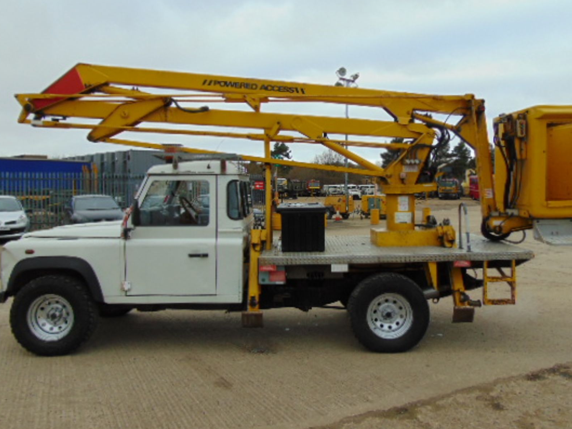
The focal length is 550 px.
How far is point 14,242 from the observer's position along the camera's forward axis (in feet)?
20.5

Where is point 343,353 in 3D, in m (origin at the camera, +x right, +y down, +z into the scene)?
(0.66, 1.58, 6.27)

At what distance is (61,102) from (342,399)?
194 inches

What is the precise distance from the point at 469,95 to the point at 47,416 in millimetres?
5930

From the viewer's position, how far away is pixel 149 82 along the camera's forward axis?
6.96 metres

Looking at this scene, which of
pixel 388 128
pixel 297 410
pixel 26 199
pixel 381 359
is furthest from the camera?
pixel 26 199

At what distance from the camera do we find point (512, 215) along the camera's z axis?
682 centimetres

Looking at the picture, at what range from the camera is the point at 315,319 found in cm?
789

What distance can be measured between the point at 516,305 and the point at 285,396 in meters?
4.98

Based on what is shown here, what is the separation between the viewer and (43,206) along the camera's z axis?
71.0ft

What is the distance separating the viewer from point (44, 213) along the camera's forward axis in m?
21.0

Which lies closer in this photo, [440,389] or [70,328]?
[440,389]

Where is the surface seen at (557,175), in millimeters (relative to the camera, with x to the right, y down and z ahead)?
(3253, -473, 6451)

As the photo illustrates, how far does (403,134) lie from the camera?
23.5 feet

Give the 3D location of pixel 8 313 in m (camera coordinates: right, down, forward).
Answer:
(-4.10, 1.46, 8.24)

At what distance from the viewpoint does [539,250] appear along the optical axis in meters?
15.2

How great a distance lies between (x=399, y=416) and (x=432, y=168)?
3599 millimetres

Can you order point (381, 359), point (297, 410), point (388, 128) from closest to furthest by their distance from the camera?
point (297, 410)
point (381, 359)
point (388, 128)

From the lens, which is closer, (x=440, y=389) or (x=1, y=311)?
(x=440, y=389)

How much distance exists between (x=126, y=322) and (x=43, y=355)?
1621mm

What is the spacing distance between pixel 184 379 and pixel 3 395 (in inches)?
64.1

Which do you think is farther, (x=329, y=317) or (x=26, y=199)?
(x=26, y=199)

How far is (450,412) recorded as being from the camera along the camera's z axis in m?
4.55
